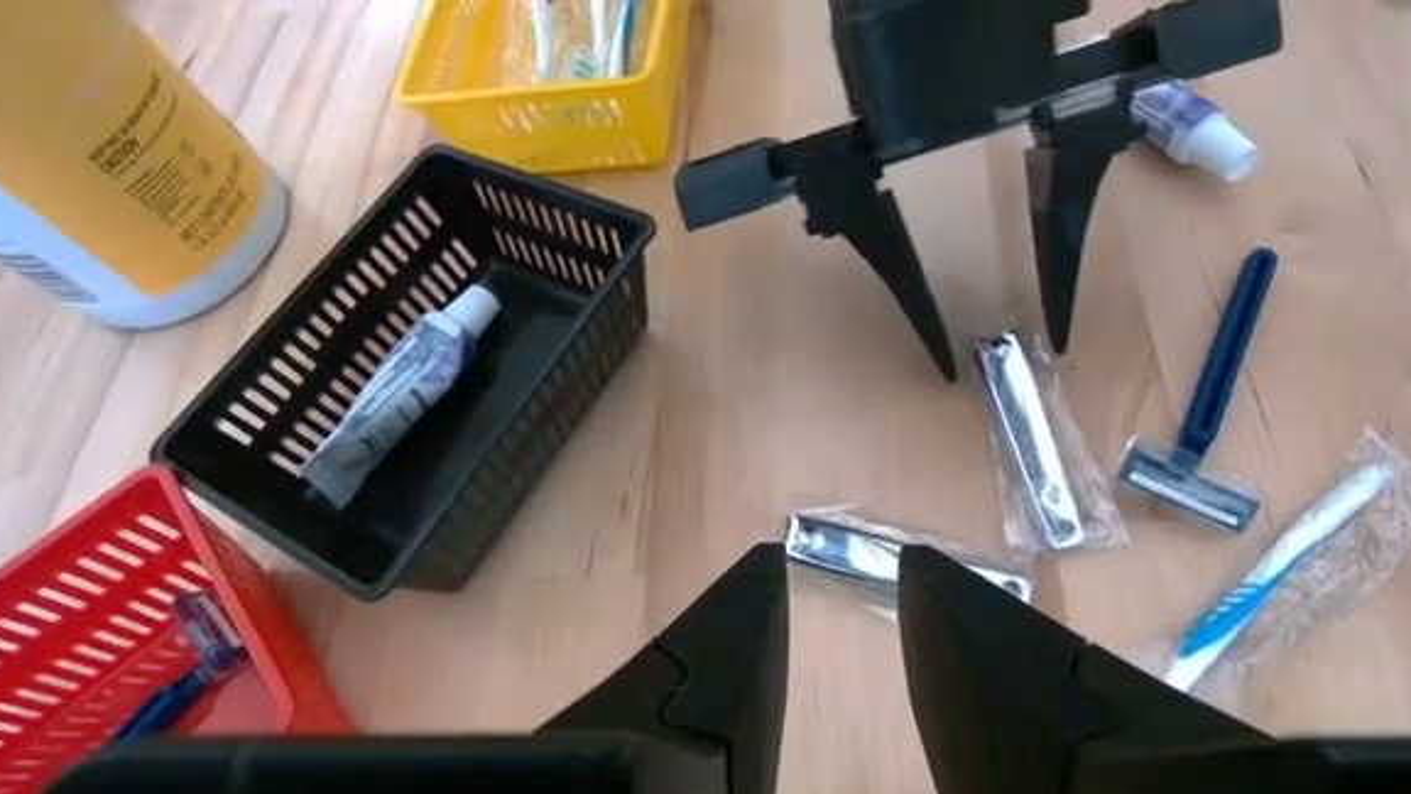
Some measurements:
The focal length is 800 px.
Question: Which object has the smaller footprint in reality, the black basket near (469, 221) or the white tube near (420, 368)? Return JSON.
Answer: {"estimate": "white tube"}

Question: In the image, is the black basket near (469, 221) down or up with respect to the white tube? Return JSON.
Answer: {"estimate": "up"}

Question: Should the black basket near (469, 221) go left or right if it is to be horizontally centred in this photo? Return JSON.
Answer: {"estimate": "right"}

